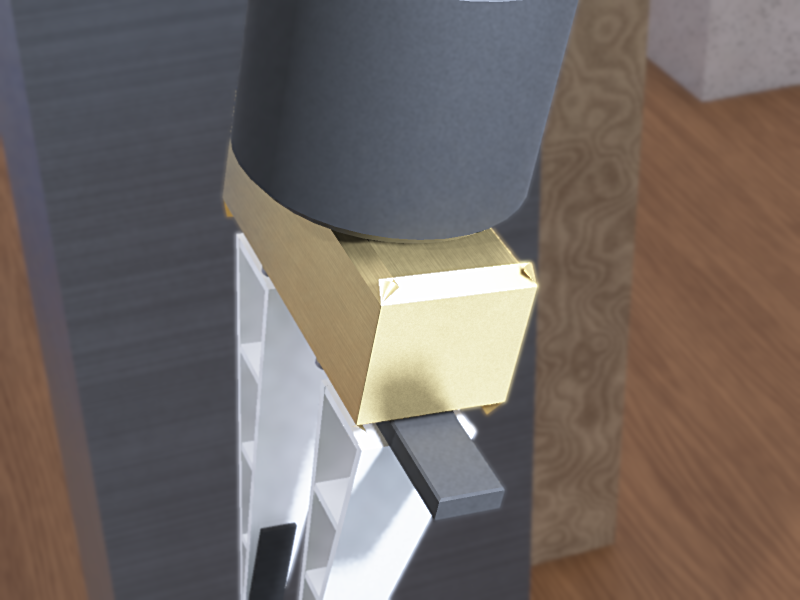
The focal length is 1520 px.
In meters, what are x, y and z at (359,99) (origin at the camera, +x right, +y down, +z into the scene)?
(-0.007, -0.037, 0.277)

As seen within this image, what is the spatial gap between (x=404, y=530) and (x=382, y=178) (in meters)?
0.094

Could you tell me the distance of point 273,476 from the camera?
0.390 metres

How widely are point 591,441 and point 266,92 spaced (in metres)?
1.283

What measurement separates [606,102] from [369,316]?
107.6 centimetres

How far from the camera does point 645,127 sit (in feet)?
8.114

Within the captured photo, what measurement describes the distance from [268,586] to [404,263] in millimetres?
153

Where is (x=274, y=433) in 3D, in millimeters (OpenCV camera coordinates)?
(-31, 33, 381)

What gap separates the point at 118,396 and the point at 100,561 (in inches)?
7.90

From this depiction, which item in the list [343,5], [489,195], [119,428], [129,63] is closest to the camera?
[343,5]

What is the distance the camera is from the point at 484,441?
965 mm

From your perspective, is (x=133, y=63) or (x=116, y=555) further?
(x=116, y=555)

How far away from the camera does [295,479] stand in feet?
1.294

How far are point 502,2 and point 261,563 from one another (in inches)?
7.62

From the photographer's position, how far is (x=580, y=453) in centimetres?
154.3

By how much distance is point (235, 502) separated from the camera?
92.3 centimetres

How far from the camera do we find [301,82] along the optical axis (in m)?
0.281

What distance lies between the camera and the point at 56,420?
50.20 inches

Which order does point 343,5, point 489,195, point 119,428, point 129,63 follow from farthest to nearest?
1. point 119,428
2. point 129,63
3. point 489,195
4. point 343,5

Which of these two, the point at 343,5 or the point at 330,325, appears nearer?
the point at 343,5

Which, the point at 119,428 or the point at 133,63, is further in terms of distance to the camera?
the point at 119,428

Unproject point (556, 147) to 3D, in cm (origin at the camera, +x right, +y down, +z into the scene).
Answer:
(13.8, -13.5, 134.3)

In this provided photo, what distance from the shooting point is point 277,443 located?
15.09 inches
